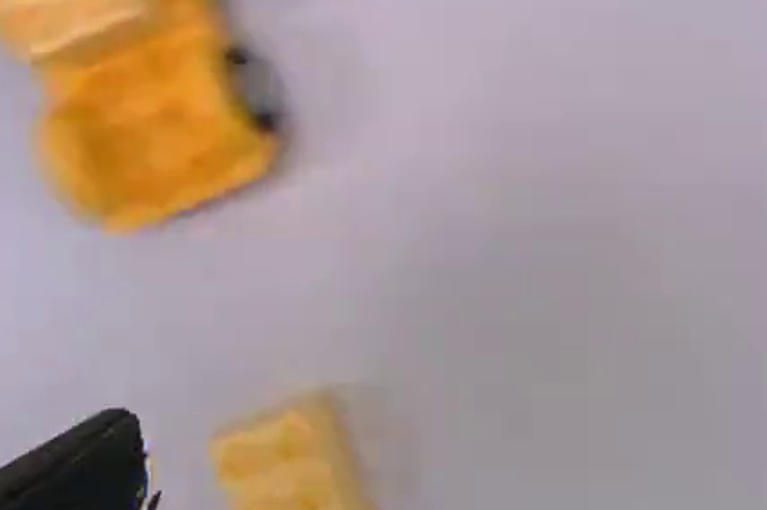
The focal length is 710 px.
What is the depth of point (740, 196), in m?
0.21
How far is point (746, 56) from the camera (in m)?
0.21
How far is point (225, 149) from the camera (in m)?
0.19
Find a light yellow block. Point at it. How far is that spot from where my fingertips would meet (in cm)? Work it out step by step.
Where the fingertips would meet: pixel (481, 447), depth ≈ 9.5 cm
Light yellow block: pixel (284, 467), depth ≈ 19.9 cm
Ahead = object depth - fingertip depth = 19.9 - 9.5 = 10.4 cm
Right of the fingertips ≈ -5.5 cm
Down from the fingertips ≈ 4.4 cm
Distance = sqrt(ahead^2 + right^2 + down^2) = sqrt(10.4^2 + (-5.5)^2 + 4.4^2) = 12.6 cm
